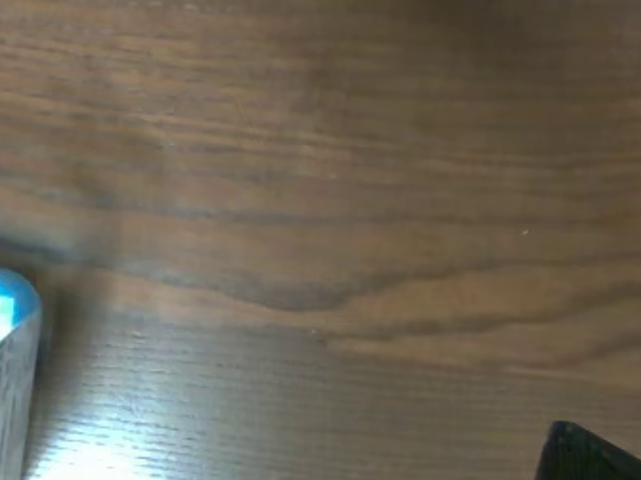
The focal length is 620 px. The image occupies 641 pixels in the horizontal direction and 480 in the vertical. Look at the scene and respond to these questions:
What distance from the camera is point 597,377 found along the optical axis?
289 millimetres

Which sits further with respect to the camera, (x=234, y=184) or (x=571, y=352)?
(x=571, y=352)

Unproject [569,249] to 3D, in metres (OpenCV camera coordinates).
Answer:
(0.105, 0.004, 0.283)

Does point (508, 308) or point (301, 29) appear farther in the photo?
point (508, 308)

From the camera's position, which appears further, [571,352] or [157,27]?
[571,352]

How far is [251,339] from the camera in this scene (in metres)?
0.268

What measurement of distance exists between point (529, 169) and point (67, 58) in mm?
200

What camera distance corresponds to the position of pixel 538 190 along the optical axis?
0.279 metres

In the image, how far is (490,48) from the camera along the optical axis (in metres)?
0.272

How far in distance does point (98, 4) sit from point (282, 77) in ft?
0.271

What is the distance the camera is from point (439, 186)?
0.897 ft

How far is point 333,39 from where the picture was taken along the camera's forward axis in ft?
0.863

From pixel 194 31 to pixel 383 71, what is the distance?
81 millimetres

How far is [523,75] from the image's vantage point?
0.275 metres

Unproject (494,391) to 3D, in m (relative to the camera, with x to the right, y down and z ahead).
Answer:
(0.074, 0.066, 0.284)

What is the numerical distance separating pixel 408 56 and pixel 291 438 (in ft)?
0.563

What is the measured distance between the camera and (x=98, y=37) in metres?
0.249

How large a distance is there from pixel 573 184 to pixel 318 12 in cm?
13.0

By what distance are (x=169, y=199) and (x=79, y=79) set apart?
0.207 feet

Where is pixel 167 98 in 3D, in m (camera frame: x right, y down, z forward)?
(-0.065, -0.060, 0.255)

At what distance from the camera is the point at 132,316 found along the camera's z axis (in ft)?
0.853
